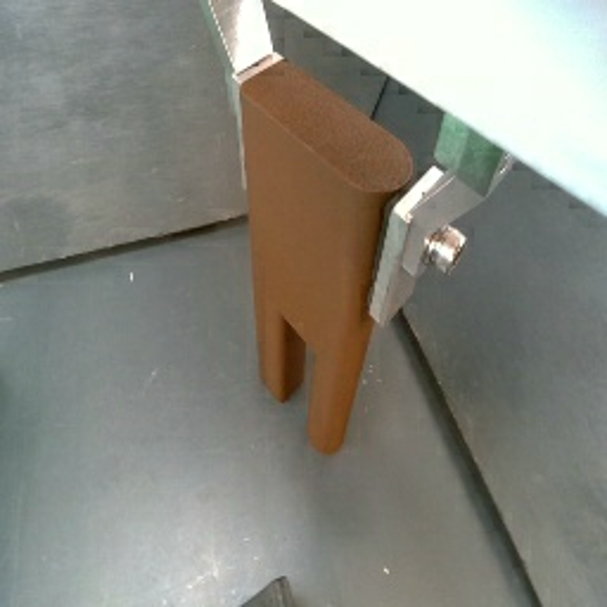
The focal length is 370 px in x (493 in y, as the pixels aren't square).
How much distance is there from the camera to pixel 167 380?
0.794ft

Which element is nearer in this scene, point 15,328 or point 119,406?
point 119,406

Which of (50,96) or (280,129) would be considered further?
(50,96)

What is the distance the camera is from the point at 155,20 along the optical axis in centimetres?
27.0

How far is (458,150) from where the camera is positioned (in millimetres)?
95

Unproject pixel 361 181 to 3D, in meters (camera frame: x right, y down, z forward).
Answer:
(0.020, -0.028, 0.112)

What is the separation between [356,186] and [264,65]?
6.1 centimetres

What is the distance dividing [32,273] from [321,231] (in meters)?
0.255

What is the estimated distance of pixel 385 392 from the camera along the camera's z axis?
244 millimetres

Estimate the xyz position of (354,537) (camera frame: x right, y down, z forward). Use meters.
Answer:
(0.032, 0.095, 0.202)

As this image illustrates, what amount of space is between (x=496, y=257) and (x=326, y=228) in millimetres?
150

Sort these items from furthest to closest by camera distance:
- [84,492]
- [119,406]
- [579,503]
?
[119,406], [84,492], [579,503]

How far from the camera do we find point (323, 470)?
21.9 cm

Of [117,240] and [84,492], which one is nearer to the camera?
[84,492]

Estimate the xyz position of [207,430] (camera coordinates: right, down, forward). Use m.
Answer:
(-0.054, 0.057, 0.228)

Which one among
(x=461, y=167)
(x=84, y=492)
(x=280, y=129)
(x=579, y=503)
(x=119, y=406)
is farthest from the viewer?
(x=119, y=406)

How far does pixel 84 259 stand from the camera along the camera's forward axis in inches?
11.27

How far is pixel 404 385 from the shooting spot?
0.808ft

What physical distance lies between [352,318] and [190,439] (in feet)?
0.420

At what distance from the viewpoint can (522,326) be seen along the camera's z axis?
0.210 metres

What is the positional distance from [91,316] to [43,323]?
0.105 feet

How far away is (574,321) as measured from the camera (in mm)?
195

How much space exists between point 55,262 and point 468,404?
304 millimetres
